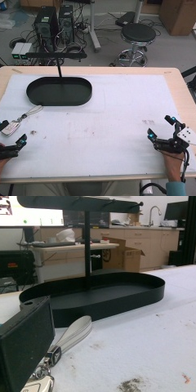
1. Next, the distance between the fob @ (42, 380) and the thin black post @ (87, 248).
The vector from the fob @ (42, 380) to the thin black post @ (87, 248) has a length of 278 millimeters.
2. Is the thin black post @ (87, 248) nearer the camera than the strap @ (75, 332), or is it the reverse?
Of the two, the thin black post @ (87, 248) and the strap @ (75, 332), the one nearest the camera is the strap.
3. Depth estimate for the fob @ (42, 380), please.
From the lens, the fob @ (42, 380) is about 174 millimeters away.
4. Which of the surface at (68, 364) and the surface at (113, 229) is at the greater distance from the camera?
Between the surface at (68, 364) and the surface at (113, 229), the object deeper in the scene is the surface at (113, 229).
